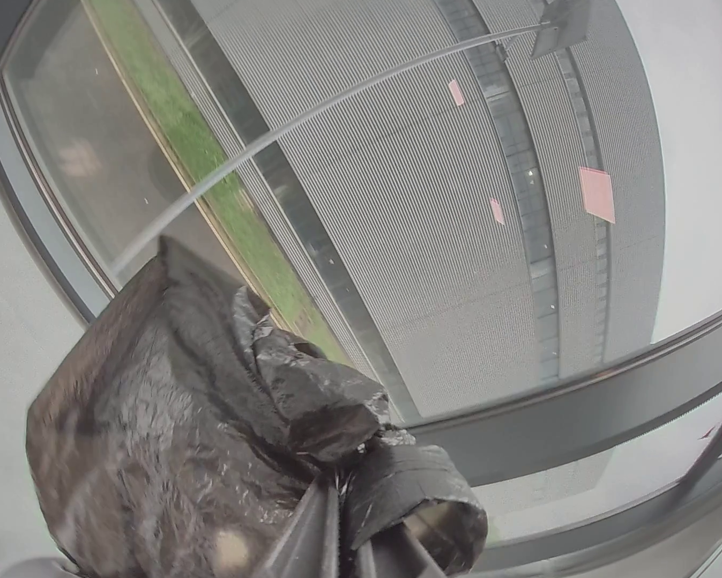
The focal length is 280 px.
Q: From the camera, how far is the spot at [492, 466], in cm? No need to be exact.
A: 48 cm
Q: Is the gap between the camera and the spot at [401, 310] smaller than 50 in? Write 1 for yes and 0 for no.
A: 1
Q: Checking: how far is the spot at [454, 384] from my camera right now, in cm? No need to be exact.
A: 68 cm
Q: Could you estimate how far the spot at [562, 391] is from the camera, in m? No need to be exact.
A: 0.56 m
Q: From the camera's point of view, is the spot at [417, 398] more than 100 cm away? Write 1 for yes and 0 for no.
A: 0
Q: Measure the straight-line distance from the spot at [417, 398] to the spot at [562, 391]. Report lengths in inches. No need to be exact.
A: 14 in
